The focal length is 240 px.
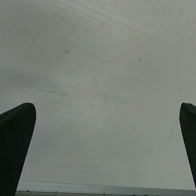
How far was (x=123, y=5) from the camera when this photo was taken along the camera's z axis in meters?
0.250

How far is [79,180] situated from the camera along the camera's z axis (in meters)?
0.290

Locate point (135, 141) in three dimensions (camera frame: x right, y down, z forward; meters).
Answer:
(0.047, 0.055, 0.303)

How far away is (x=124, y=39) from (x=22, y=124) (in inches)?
6.44

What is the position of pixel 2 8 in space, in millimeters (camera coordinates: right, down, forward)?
(-84, -79, 213)

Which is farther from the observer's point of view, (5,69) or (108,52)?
(108,52)

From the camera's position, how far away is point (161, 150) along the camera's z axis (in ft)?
1.058

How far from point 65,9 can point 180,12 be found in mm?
137

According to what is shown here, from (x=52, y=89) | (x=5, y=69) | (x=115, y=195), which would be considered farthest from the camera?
(x=115, y=195)

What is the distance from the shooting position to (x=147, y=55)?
27.6 cm

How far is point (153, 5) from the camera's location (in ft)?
0.856

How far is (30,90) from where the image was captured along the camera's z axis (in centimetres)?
24.2

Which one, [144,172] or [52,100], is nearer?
[52,100]

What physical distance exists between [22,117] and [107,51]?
0.147 m

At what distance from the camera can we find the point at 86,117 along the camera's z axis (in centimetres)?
27.1

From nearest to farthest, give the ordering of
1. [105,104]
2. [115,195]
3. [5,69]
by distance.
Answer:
[5,69], [105,104], [115,195]

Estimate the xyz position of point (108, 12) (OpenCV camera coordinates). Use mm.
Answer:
(11, -90, 246)

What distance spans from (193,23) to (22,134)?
0.807ft

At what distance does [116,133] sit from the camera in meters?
0.290

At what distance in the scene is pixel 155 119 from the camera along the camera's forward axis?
0.305m

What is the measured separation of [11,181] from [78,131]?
0.151m

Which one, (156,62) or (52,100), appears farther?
(156,62)

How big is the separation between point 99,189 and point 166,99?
0.139m
